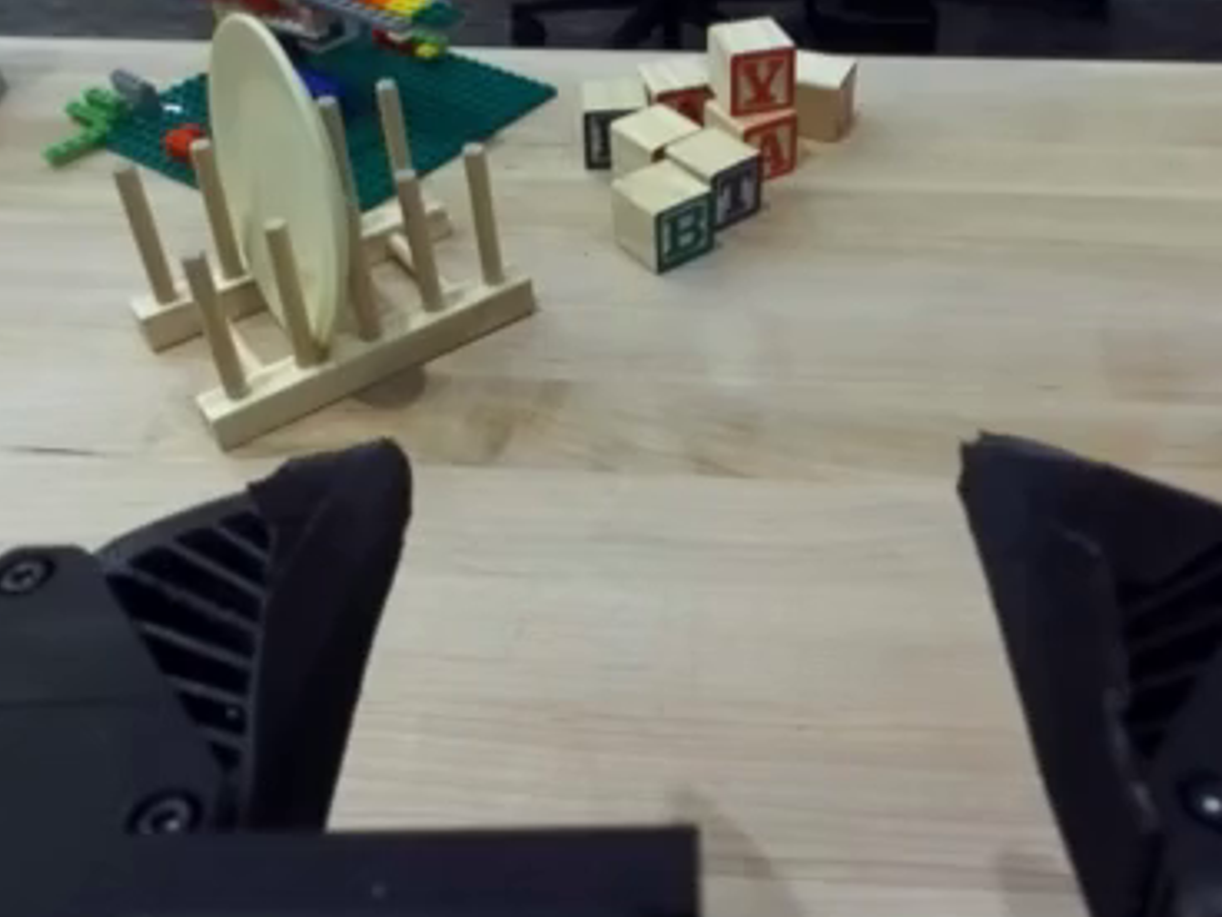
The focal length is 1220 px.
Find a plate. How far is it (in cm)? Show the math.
Pixel: (277, 161)
Opposite edges: (235, 14), (328, 340)
Size in pixels = √((328 - 235)² + (340 - 14)²) = 339 px
Real size ≈ 11.0 cm
Distance from the camera = focal length · real size / size in pixels = 1220 · 11.0 / 339 = 39.6 cm
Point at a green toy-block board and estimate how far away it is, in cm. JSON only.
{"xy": [459, 94], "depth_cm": 60.1}
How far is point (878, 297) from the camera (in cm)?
47.7
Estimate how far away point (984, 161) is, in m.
0.558
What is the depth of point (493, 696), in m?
0.338
